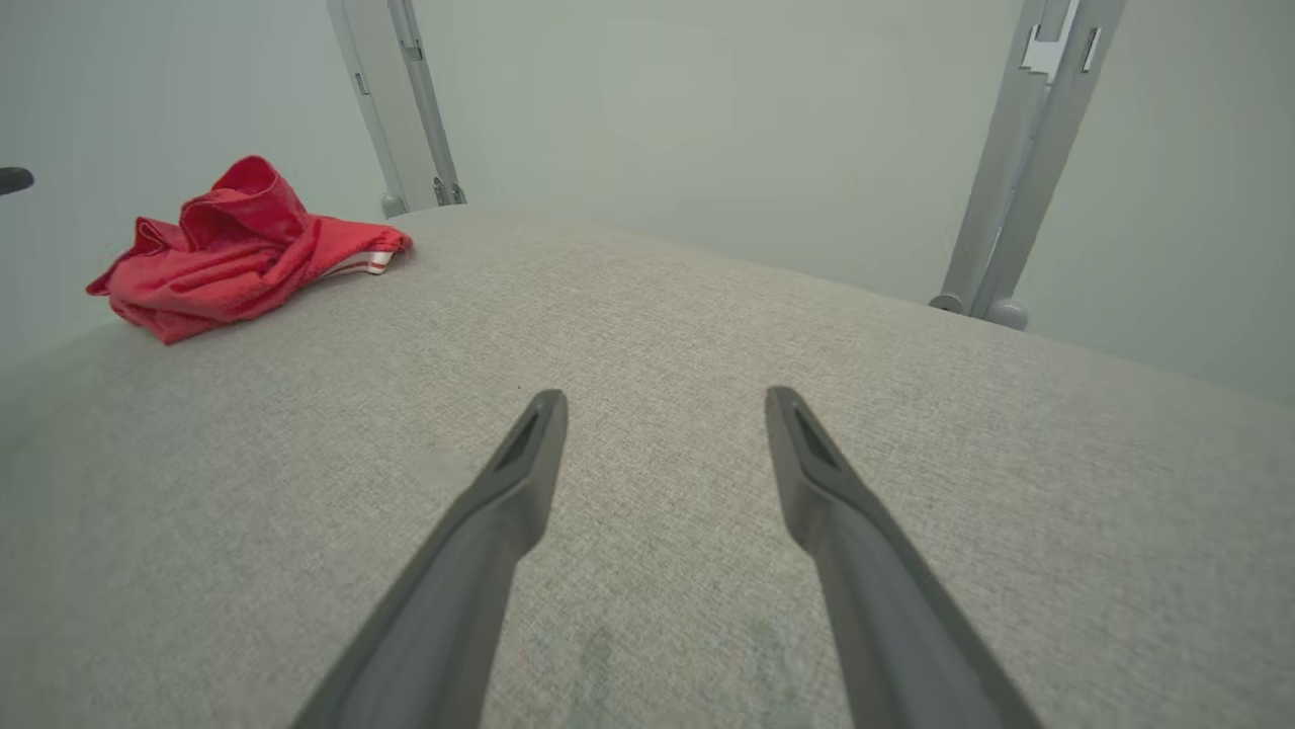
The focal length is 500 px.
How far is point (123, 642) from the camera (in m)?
0.15
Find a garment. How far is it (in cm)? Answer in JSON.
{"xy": [239, 248], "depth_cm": 32.8}
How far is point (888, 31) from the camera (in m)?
0.45
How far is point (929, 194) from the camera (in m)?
0.50
